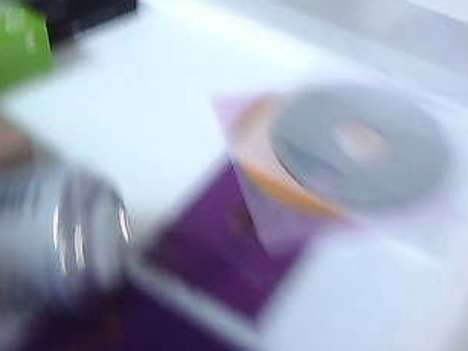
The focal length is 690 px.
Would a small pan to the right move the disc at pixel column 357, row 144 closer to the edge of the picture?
no
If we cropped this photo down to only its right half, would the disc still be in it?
yes
